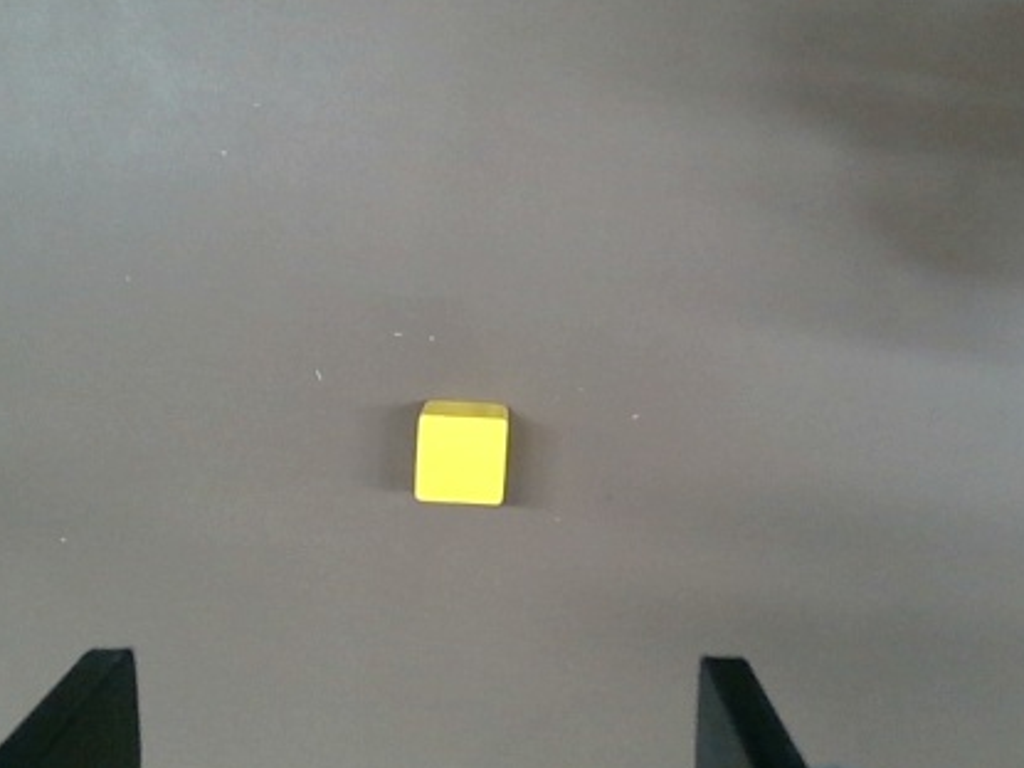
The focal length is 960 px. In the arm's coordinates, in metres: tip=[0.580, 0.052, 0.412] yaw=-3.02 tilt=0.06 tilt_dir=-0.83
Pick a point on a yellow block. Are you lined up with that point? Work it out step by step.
Yellow block: pixel (460, 433)
Where the gripper would land: (488, 383)
Offset right in the image: about -0.015 m
Offset up in the image: about -0.020 m
Image right, in the arm's axes = (cos(yaw), sin(yaw)) = (cos(-3.02), sin(-3.02)) = (-0.993, -0.121)
Image up, in the arm's axes = (-sin(yaw), cos(yaw)) = (0.121, -0.993)
Move = offset right * image right + offset up * image up = -0.015 * (-0.993, -0.121) + (-0.020) * (0.121, -0.993) = (0.012, 0.022) m
Goal = tip + move = (0.580, 0.052) + (0.012, 0.022) = (0.592, 0.074) m
Length of the move = sqrt(0.012^2 + 0.022^2) = 0.025 m
Lined up (within 0.02 m)? 0.025 >= 0.02, so no
